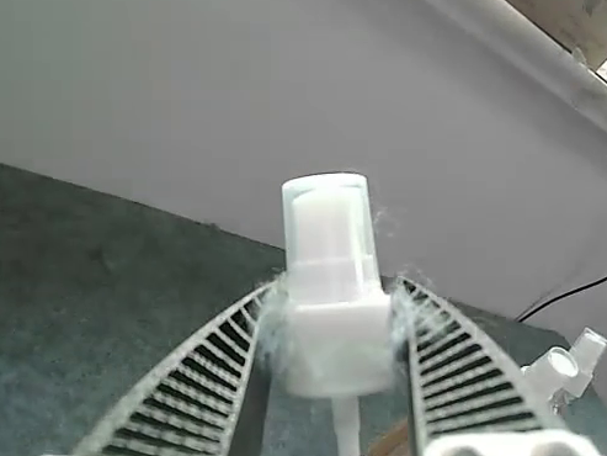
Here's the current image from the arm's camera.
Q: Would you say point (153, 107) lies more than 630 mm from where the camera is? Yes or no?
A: No
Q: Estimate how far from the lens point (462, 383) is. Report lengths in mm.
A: 90 mm, roughly.
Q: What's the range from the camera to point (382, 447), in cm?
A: 34.7 cm.
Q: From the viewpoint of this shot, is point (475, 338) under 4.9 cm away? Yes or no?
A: No
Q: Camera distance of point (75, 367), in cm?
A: It's roughly 30.9 cm from the lens.
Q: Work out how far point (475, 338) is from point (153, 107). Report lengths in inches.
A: About 13.0 in, straight-line.
